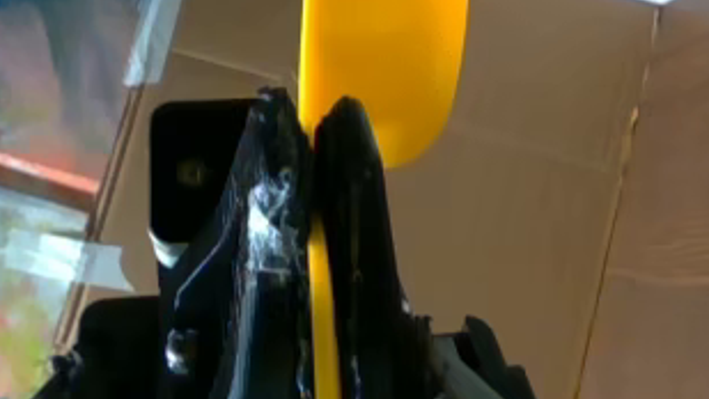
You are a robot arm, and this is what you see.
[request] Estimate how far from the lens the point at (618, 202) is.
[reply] I'd estimate 95.5 centimeters.
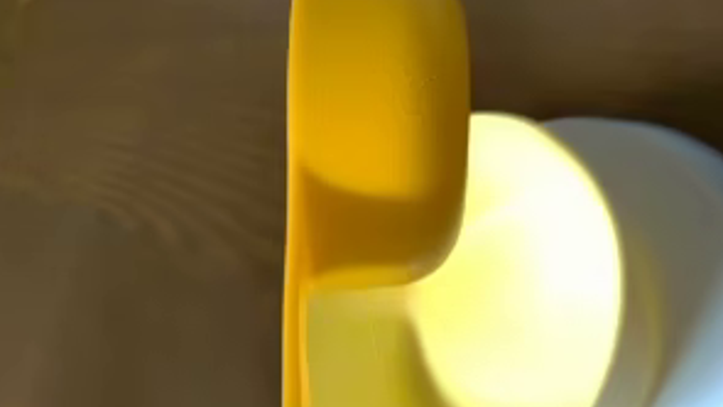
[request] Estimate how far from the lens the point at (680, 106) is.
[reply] I'd estimate 29.4 centimeters.
